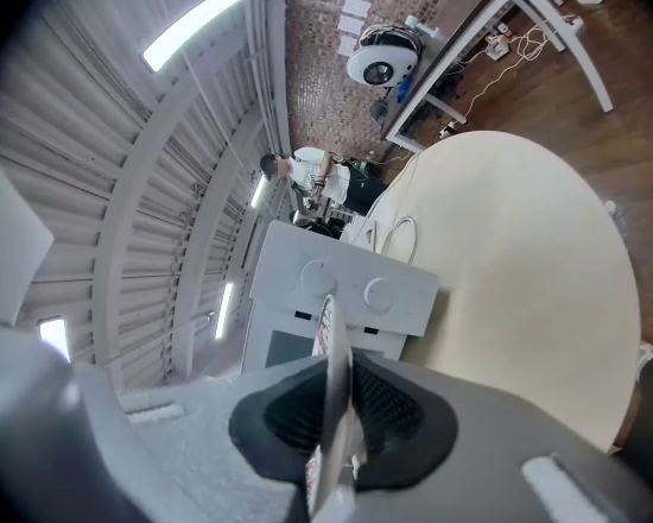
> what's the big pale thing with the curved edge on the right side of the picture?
it's a light-coloured rounded tabletop.
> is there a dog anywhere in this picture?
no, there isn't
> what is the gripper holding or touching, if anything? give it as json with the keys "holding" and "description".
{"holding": true, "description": "a thin, whitish flat object with some red markings, seen edge-on between the black fingers"}
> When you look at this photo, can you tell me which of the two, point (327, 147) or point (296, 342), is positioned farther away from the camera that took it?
point (327, 147)
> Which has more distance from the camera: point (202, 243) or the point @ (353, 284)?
point (202, 243)
